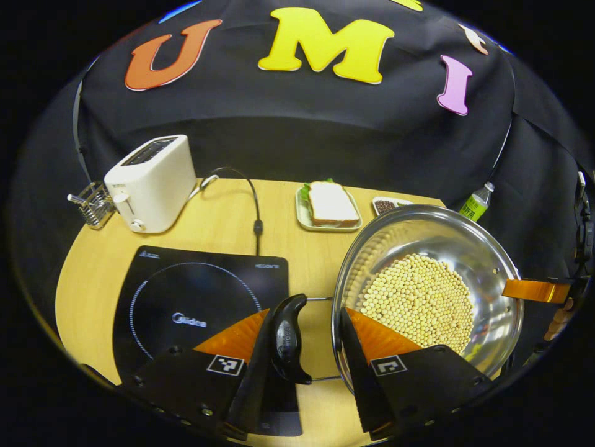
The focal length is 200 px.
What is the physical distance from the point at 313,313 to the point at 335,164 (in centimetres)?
48.2

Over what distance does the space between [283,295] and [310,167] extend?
45.3 centimetres

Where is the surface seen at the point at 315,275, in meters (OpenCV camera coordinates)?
(0.029, 0.097, 0.311)

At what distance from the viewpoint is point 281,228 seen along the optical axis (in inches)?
15.11

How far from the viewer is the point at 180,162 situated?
350 mm

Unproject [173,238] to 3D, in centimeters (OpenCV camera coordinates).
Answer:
(-23.8, 3.1, 32.5)

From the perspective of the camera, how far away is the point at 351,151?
1.784 feet

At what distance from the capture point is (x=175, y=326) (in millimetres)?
176

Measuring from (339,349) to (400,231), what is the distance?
6.31 inches

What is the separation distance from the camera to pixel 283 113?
0.445 meters

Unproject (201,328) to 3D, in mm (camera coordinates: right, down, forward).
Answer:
(-116, 136, 181)

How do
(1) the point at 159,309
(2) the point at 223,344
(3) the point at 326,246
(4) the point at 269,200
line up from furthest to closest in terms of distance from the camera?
1. (4) the point at 269,200
2. (3) the point at 326,246
3. (1) the point at 159,309
4. (2) the point at 223,344

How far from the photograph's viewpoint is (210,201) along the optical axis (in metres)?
0.415

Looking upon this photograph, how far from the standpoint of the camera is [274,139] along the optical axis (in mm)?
499

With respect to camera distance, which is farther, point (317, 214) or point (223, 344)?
point (317, 214)

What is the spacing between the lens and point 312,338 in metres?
0.225

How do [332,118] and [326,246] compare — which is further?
[332,118]

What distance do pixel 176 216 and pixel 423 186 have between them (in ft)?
2.502

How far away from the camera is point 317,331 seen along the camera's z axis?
0.233m

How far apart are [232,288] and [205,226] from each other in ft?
0.603

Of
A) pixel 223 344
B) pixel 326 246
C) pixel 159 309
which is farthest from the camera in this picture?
pixel 326 246

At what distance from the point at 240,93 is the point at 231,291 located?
1.646ft

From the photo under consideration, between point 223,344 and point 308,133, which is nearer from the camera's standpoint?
point 223,344
